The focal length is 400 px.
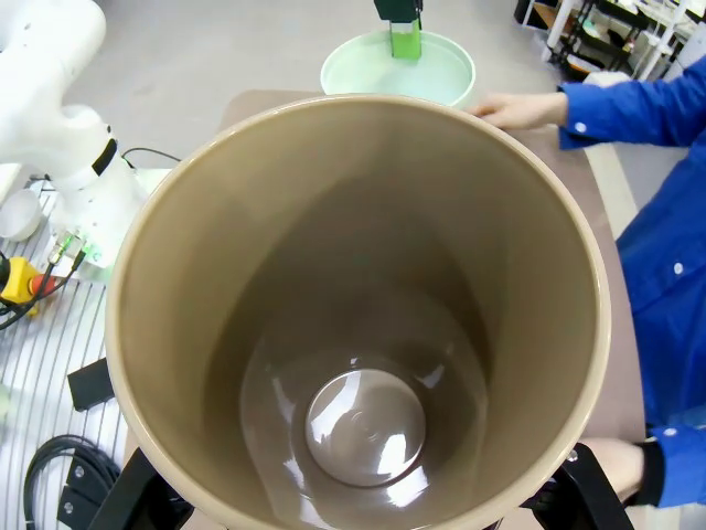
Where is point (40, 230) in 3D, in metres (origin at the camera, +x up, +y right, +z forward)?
(0.084, -0.612, 0.594)

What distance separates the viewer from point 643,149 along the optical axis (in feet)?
6.393

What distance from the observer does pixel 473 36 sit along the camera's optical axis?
2.285 m

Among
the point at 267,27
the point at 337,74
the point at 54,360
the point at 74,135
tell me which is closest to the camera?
the point at 337,74

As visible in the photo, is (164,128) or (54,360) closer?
(54,360)

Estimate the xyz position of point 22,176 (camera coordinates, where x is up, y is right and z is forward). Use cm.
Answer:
(21.1, -72.3, 62.4)

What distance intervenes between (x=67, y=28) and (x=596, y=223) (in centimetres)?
76.1

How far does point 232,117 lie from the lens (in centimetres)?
55.6

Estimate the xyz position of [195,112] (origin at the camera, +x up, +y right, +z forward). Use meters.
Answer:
(0.806, -0.809, 1.769)

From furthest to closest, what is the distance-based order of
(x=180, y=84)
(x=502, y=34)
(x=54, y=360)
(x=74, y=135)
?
(x=502, y=34), (x=180, y=84), (x=54, y=360), (x=74, y=135)

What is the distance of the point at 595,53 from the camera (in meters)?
2.026

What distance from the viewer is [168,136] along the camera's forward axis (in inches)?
66.39

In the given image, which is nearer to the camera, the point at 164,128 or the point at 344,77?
the point at 344,77

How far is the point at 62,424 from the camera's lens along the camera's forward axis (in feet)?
1.504

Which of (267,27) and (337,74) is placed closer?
(337,74)

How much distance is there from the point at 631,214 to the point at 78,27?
2.201 metres

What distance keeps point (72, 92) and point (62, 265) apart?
2.165 metres

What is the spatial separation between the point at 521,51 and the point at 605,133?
2331mm

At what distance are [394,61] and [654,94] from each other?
441mm

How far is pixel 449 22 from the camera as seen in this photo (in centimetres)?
235.3

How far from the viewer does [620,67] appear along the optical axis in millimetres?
2032

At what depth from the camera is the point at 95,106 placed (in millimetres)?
1785

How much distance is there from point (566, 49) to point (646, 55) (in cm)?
59.7
